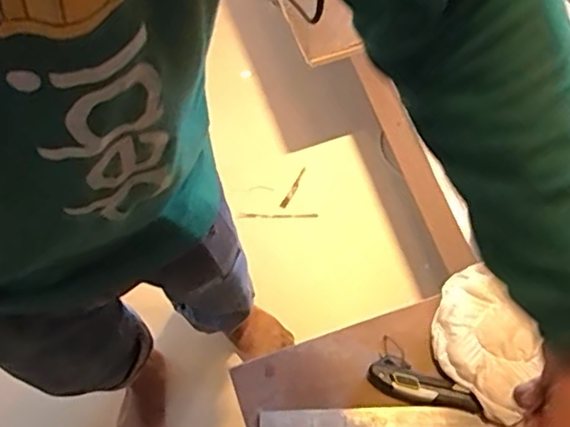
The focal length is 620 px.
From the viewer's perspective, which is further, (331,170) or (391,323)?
(331,170)

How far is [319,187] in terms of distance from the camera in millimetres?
1444

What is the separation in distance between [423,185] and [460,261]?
0.533ft

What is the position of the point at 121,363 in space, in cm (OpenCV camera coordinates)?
(-26.3, 24.2, 99.2)

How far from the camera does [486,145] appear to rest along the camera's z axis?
343 mm

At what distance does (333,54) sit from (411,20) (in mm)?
880

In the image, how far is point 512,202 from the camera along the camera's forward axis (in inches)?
13.49

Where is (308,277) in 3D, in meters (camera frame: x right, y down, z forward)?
(0.052, 0.140, 1.346)

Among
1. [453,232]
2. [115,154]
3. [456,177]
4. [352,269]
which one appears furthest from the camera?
[352,269]

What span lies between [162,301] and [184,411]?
23.0 centimetres

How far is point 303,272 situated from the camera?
135.2cm

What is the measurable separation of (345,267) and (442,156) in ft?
3.248

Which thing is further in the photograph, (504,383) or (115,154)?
(504,383)

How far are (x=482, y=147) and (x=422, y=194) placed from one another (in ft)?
2.789

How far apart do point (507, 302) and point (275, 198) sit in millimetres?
734

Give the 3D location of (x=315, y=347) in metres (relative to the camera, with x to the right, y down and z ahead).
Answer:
(0.040, 0.172, 0.794)

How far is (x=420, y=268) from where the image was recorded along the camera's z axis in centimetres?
136.0

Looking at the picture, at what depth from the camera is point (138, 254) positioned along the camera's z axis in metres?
0.555

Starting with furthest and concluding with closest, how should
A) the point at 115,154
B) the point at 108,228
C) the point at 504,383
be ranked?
the point at 504,383 > the point at 108,228 > the point at 115,154

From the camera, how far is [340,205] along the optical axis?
1426 millimetres

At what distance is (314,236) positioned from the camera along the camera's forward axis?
1.393 m

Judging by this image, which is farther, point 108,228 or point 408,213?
point 408,213

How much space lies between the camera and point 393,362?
77.3cm
